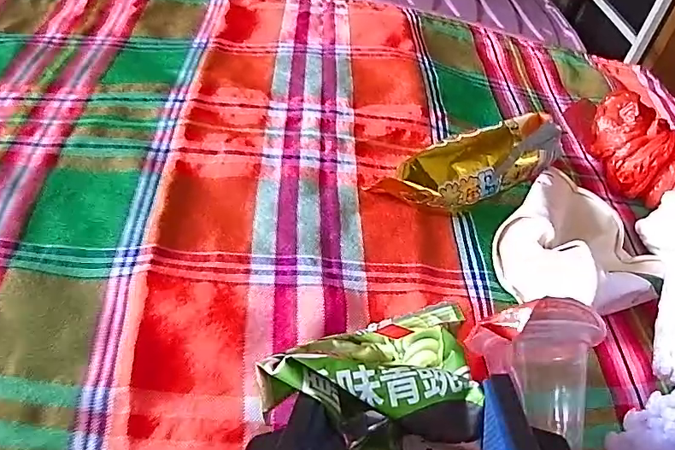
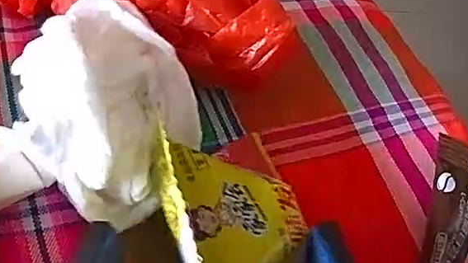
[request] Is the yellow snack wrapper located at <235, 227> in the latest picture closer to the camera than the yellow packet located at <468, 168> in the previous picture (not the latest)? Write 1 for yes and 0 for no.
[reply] 1
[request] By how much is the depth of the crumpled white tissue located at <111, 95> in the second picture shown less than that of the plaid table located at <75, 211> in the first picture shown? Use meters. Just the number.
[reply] 0.067
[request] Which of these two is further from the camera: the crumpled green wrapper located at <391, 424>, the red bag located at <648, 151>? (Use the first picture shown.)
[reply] red bag
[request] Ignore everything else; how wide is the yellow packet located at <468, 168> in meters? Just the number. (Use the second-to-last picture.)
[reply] 0.033
